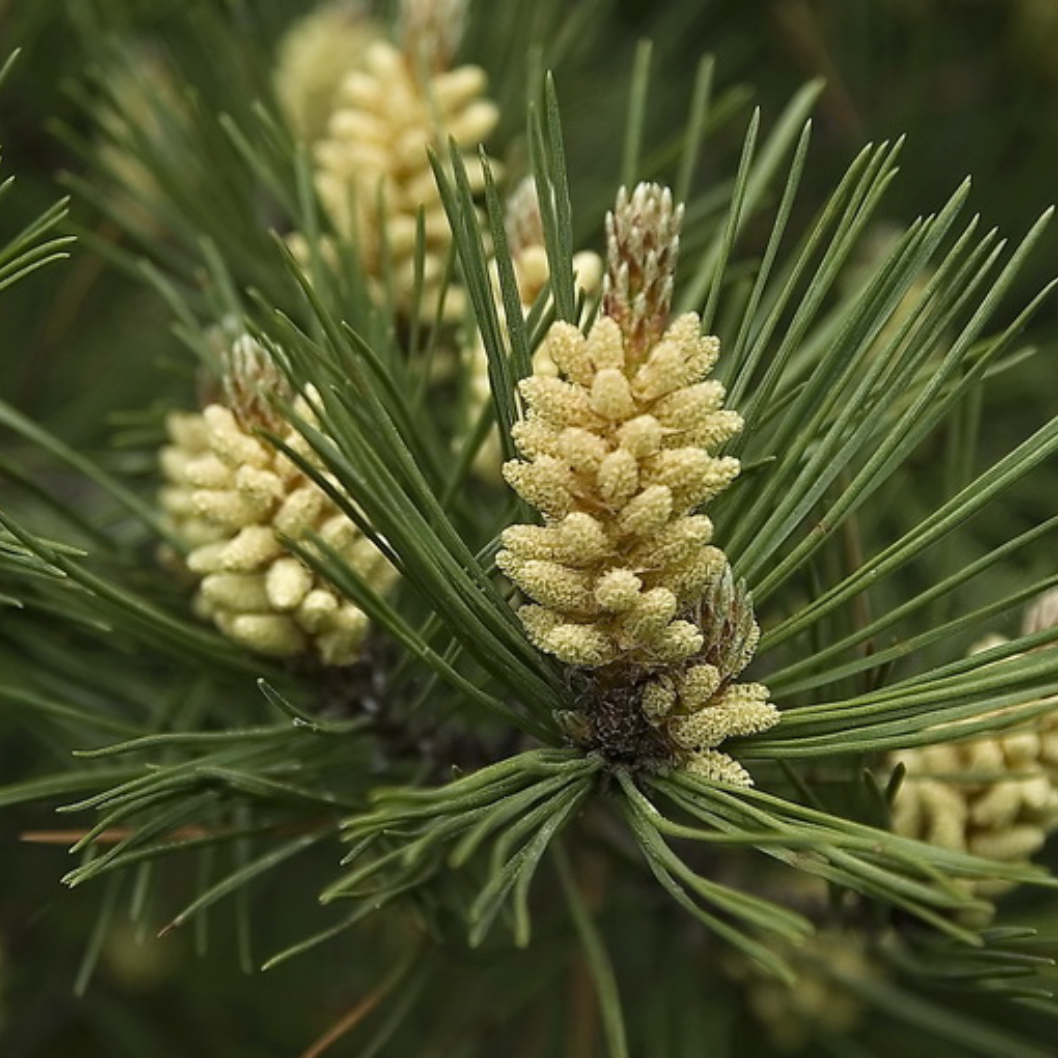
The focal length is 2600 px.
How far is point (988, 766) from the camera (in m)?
0.387
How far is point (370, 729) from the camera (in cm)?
38.2
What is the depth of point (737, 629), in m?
0.340
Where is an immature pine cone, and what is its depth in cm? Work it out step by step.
Pixel: (621, 476)
Edge pixels: (600, 662), (650, 185)
Span in the image = sqrt((650 - 600)^2 + (662 - 185)^2) = 480 px
Real span ≈ 6.0 cm
Distance = focal length * real span / span in the image = 2600 * 6.0 / 480 = 32.5 cm
